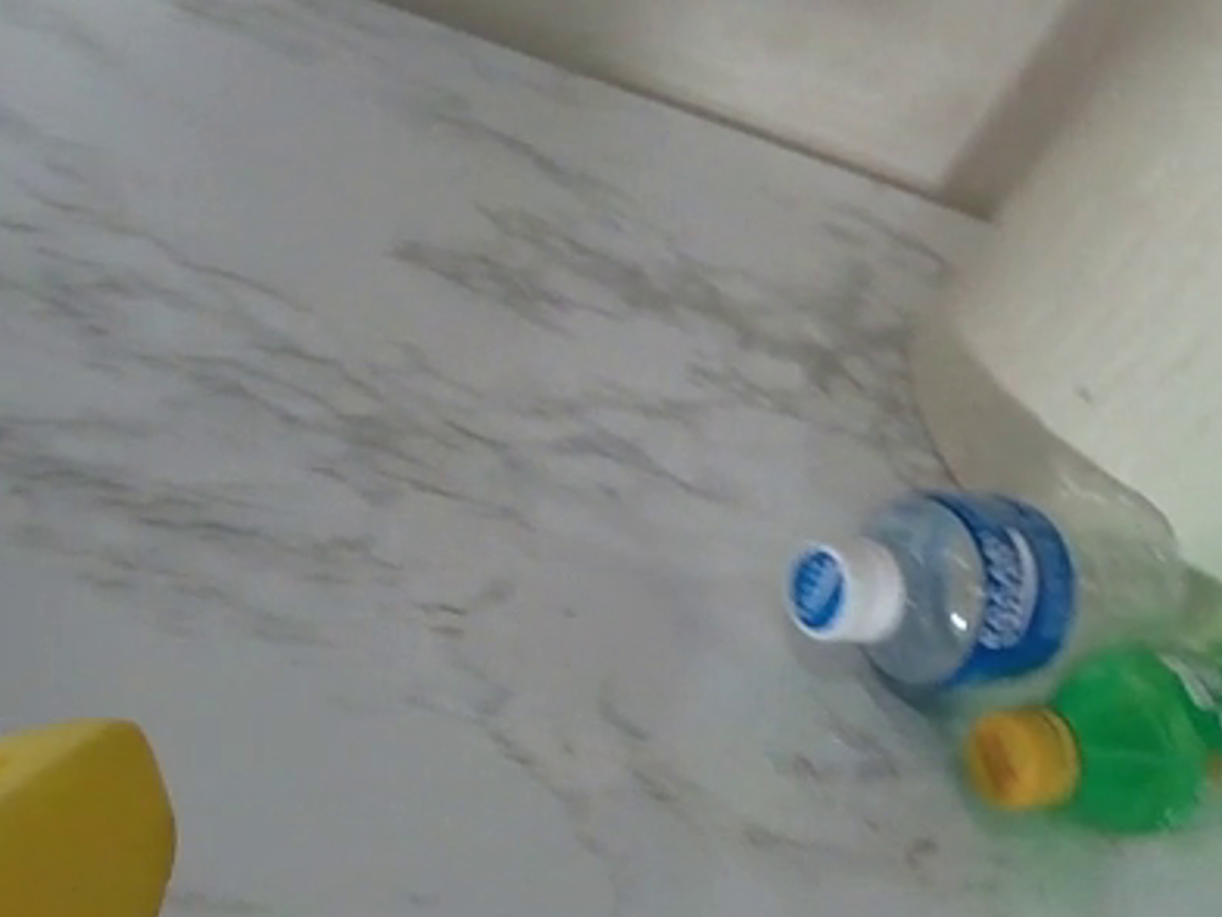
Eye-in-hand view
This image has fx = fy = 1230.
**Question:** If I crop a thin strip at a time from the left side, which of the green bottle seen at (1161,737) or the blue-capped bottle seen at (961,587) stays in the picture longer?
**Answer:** the green bottle

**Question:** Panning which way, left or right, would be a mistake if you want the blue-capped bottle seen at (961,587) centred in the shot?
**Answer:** left

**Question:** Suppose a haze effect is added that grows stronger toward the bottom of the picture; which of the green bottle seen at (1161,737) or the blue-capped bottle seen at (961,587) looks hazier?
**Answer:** the green bottle

